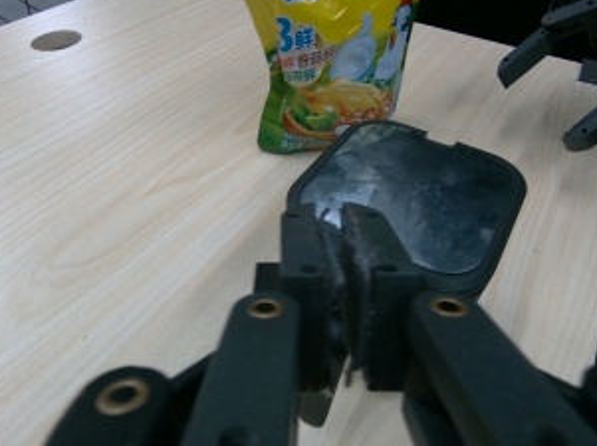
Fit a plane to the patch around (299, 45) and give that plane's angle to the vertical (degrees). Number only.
2
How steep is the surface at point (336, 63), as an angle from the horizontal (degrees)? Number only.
86
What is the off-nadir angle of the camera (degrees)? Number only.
43
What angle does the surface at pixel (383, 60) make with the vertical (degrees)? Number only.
8
